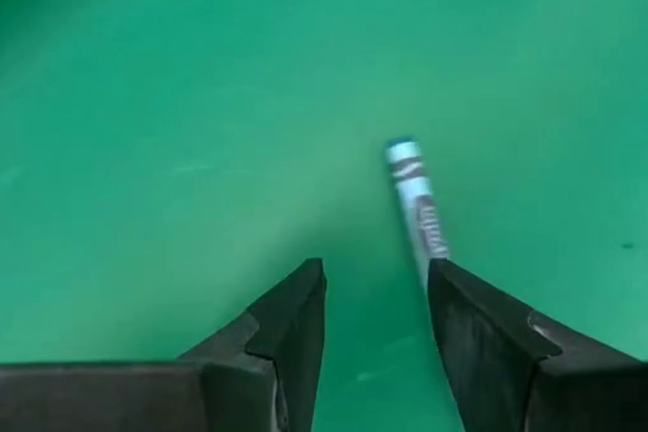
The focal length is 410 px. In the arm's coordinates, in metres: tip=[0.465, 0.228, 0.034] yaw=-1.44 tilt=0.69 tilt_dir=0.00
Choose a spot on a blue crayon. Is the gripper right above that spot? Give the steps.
Blue crayon: at (418, 213)
Where the gripper would land: (365, 289)
Error right in the picture: about 0.016 m
Error up in the picture: about 0.022 m
Picture right, in the arm's axes = (cos(yaw), sin(yaw)) = (cos(-1.44), sin(-1.44)) = (0.130, -0.991)
Picture up, in the arm's axes = (-sin(yaw), cos(yaw)) = (0.991, 0.130)
Move = error right * picture right + error up * picture up = 0.016 * (0.130, -0.991) + 0.022 * (0.991, 0.130) = (0.024, -0.013) m
Goal = tip + move = (0.465, 0.228) + (0.024, -0.013) = (0.489, 0.215) m
Length of the move = sqrt(0.024^2 + (-0.013)^2) = 0.027 m
Lined up (within 0.02 m)? 0.027 >= 0.02, so no
